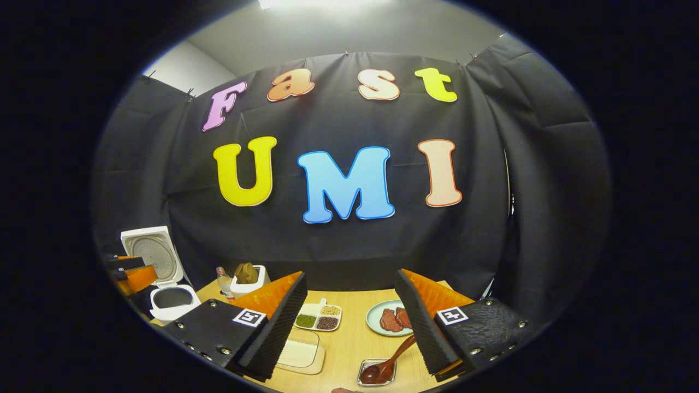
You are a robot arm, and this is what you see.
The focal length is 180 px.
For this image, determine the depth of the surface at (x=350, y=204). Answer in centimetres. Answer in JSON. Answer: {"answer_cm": 66.8}
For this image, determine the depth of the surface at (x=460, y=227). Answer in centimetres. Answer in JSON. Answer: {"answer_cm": 64.2}
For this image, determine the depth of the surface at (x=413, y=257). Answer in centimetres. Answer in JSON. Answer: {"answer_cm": 65.5}
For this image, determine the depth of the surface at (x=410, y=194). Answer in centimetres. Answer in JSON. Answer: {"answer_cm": 65.9}
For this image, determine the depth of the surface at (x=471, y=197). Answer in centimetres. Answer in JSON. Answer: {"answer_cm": 63.8}
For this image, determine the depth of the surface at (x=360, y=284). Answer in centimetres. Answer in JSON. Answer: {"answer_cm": 66.5}
